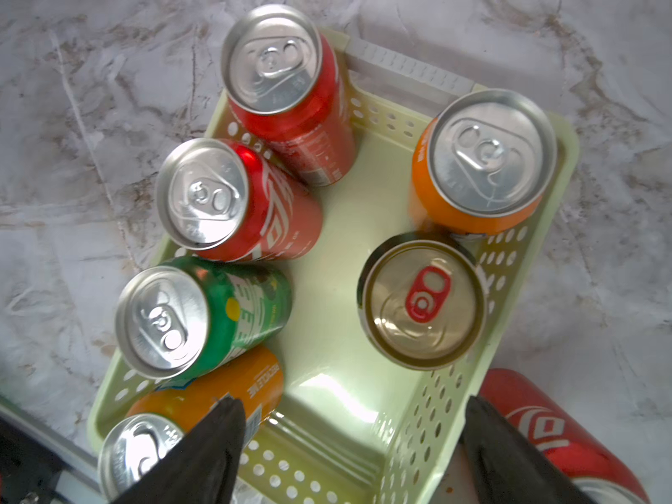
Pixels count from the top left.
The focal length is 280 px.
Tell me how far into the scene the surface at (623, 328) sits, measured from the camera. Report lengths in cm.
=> 20.3 cm.
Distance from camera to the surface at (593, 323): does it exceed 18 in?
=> no
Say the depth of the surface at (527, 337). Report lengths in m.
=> 0.218 m, roughly.
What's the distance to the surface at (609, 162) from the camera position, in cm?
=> Close to 20.8 cm.
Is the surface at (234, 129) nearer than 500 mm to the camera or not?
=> yes
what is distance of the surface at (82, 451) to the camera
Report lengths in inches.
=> Close to 12.1 in.
